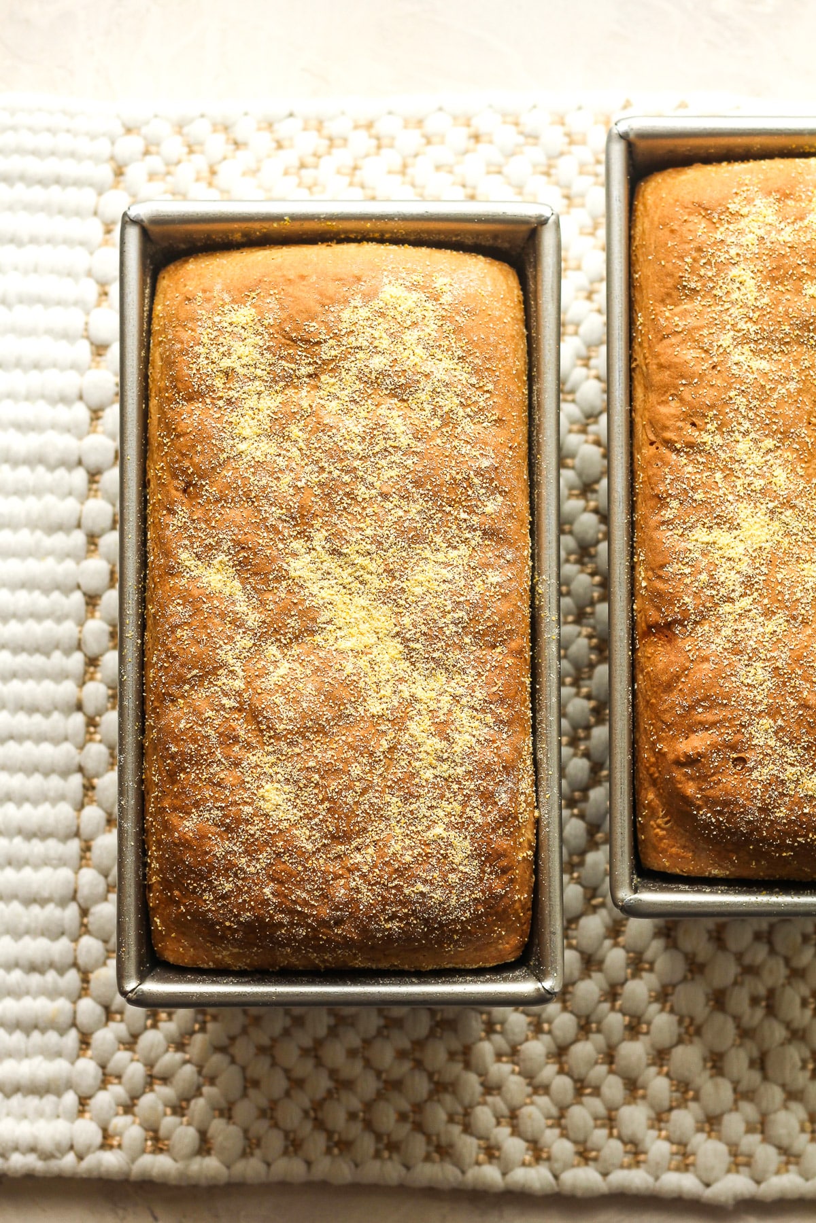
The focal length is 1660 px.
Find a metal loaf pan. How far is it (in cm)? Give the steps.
Pixel: (545, 318)
Endpoints: (343, 208), (343, 1003)
Size in the image = 1003 - 208 = 795 px
Real size: about 23.5 cm
Distance = focal length * real size / size in the image = 1660 * 23.5 / 795 = 49.1 cm
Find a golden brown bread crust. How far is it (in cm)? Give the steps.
Pixel: (341, 611)
Endpoints: (335, 249), (341, 963)
Size in the image = sqrt((341 - 335)^2 + (963 - 249)^2) = 714 px
Real size: about 20.7 cm
Distance = focal length * real size / size in the image = 1660 * 20.7 / 714 = 48.1 cm
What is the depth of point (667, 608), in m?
0.490
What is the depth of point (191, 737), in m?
0.478
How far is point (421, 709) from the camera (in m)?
0.477
